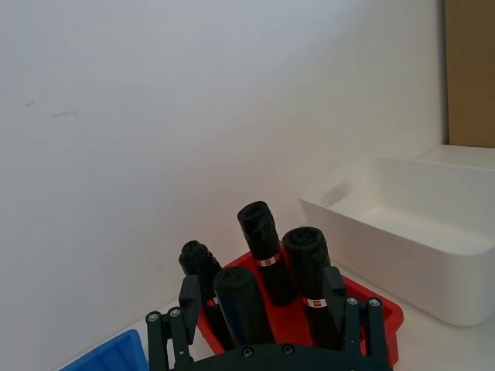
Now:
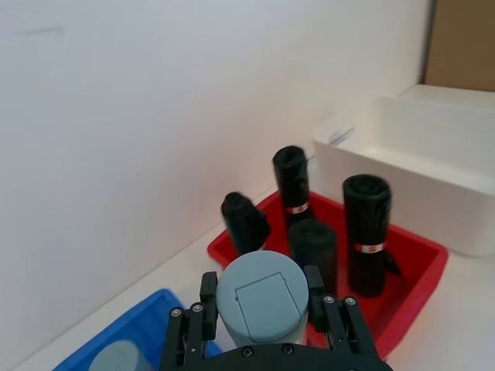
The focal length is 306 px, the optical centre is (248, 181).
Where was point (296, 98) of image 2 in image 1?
[293, 160]
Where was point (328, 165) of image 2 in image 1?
[314, 222]
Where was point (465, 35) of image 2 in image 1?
[480, 95]
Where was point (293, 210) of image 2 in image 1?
[261, 263]
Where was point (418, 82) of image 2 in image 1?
[443, 142]
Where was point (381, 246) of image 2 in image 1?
[327, 301]
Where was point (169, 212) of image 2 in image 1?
[162, 261]
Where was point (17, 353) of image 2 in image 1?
out of view
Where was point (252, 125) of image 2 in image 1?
[246, 185]
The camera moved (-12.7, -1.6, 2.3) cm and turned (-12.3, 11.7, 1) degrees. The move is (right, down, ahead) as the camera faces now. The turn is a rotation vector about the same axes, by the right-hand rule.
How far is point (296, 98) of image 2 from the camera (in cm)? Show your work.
Match in image 1: (293, 160)
Lens distortion: small
Corrected for the turn = (293, 160) rotated by (12.3, -11.7, -1) degrees = (229, 92)
Shift in x = 229 - 296 = -67 px
Pixels from centre = 229 - 248 = -19 px
Depth = (focal length * move right - pixels from centre * move ahead) / shift = (306 * (-12.7) - (-19) * 2.3) / (-67) = (-3886.2 - (-43.7)) / (-67) = -3842.5 / (-67) = 57.4 cm
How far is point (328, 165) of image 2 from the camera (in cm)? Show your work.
Match in image 1: (314, 222)
Lens distortion: small
Corrected for the turn = (314, 222) rotated by (12.3, -11.7, -1) degrees = (250, 155)
Shift in x = 250 - 328 = -78 px
Pixels from centre = 250 - 248 = 2 px
Depth = (focal length * move right - pixels from centre * move ahead) / shift = (306 * (-12.7) - 2 * 2.3) / (-78) = (-3886.2 - 4.6) / (-78) = -3890.8 / (-78) = 49.9 cm
